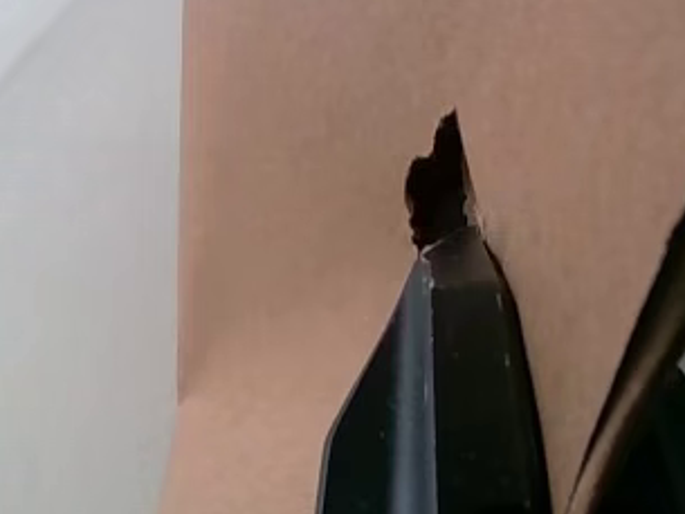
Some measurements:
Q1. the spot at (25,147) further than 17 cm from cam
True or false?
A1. true

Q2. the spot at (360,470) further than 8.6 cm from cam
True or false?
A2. false

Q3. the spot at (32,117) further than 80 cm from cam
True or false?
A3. false

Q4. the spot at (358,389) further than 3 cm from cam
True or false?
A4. true

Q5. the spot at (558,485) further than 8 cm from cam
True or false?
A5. false

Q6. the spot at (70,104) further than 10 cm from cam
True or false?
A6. true

